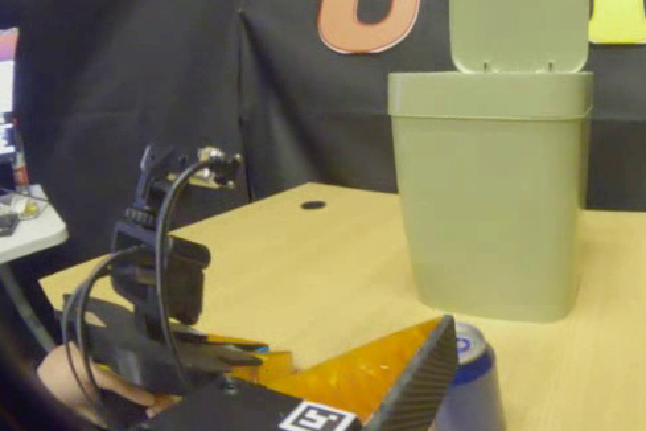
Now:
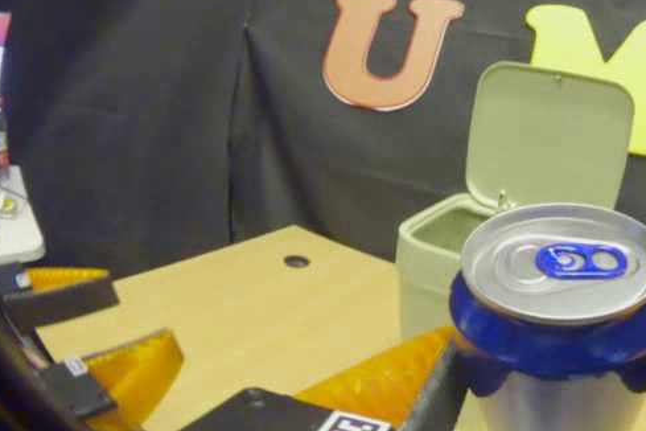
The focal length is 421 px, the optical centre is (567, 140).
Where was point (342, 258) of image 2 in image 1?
[356, 198]
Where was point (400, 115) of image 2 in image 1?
[394, 52]
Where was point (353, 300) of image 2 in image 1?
[365, 226]
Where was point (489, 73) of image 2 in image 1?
out of view
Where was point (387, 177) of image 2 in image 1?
hidden
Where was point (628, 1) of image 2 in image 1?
out of view
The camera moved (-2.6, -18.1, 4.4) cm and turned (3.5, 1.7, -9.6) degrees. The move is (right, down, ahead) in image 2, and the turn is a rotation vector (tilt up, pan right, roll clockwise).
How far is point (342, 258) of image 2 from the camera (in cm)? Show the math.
In image 1: (356, 198)
Lens distortion: too large to triangulate
Depth by eye ~ 79.4 cm
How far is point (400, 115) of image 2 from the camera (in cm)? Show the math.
In image 1: (394, 52)
Lens distortion: too large to triangulate
Depth by eye ~ 86.0 cm
